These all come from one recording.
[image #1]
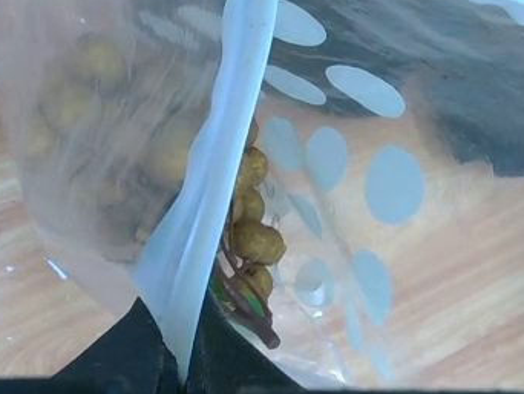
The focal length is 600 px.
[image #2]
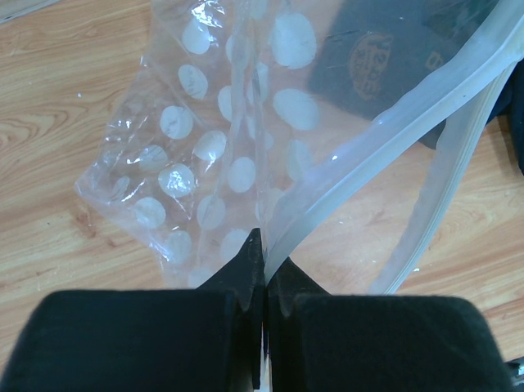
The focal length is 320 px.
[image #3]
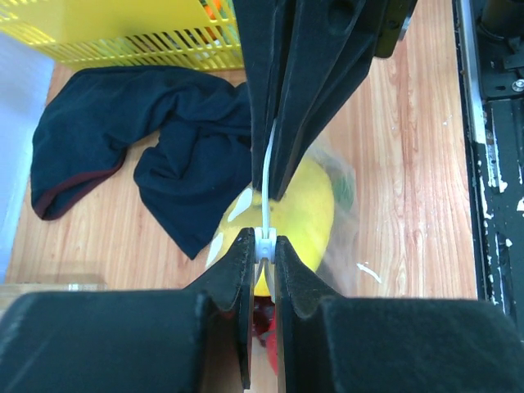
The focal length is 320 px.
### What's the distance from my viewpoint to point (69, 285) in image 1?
Approx. 334 millimetres.

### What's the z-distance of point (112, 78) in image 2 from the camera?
Approx. 285 millimetres.

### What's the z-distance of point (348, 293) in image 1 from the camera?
Approx. 281 millimetres.

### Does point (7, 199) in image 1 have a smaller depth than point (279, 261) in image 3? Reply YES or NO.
NO.

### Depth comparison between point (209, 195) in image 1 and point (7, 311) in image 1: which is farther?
Point (7, 311) in image 1.

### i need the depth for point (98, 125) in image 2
Approx. 290 millimetres.

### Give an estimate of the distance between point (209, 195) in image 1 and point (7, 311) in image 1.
Approx. 291 millimetres.

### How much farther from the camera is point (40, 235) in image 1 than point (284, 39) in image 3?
218 millimetres.

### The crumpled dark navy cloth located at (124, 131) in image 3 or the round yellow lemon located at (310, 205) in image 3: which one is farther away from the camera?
The crumpled dark navy cloth.

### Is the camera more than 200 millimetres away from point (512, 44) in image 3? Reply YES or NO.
YES.

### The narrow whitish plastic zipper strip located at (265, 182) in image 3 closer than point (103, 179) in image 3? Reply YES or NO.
YES.

